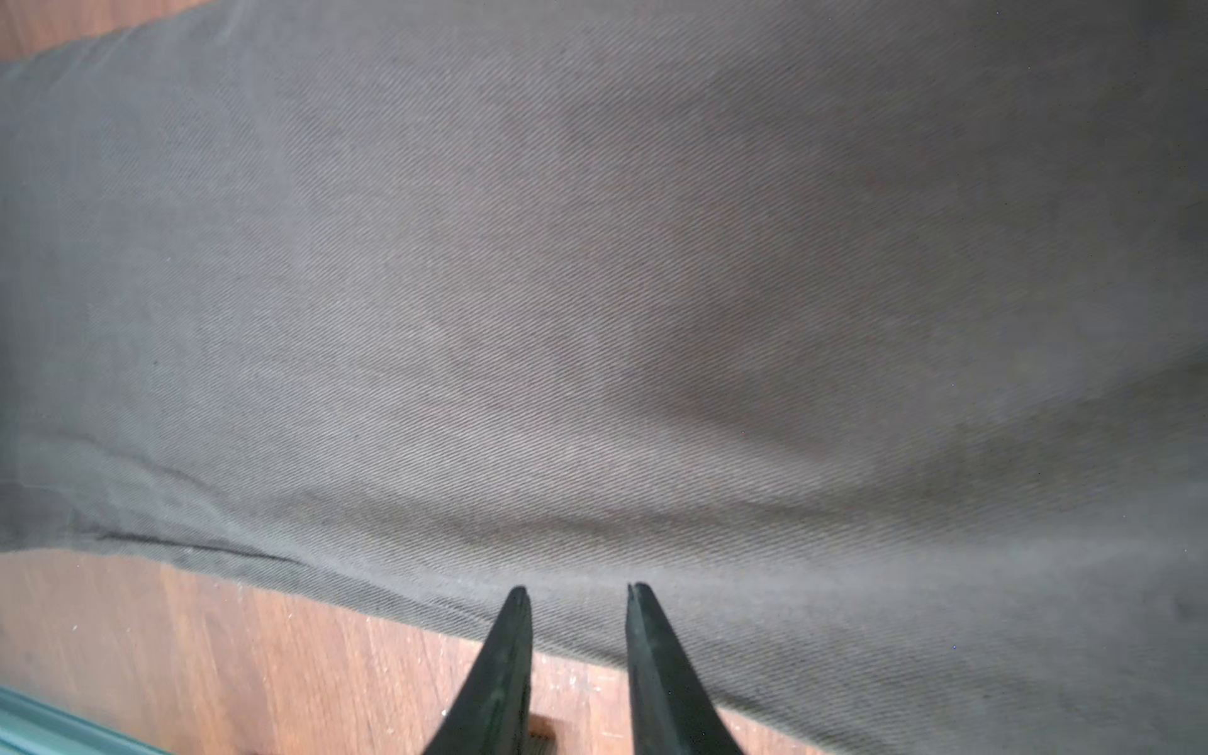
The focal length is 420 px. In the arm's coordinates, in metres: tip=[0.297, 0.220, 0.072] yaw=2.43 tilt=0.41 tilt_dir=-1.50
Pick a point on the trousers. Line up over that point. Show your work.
Trousers: pixel (589, 262)
Where the gripper would land: (623, 499)
Offset right in the image ~ -0.013 m
Offset up in the image ~ 0.073 m
Image right, in the arm's axes = (cos(yaw), sin(yaw)) = (cos(2.43), sin(2.43)) = (-0.757, 0.653)
Image up, in the arm's axes = (-sin(yaw), cos(yaw)) = (-0.653, -0.757)
Move = offset right * image right + offset up * image up = -0.013 * (-0.757, 0.653) + 0.073 * (-0.653, -0.757) = (-0.038, -0.064) m
Goal = tip + move = (0.297, 0.220) + (-0.038, -0.064) = (0.259, 0.156) m
Length of the move = sqrt((-0.038)**2 + (-0.064)**2) = 0.074 m
Lined up to begin with (within 0.02 m)? 0.074 >= 0.02, so no
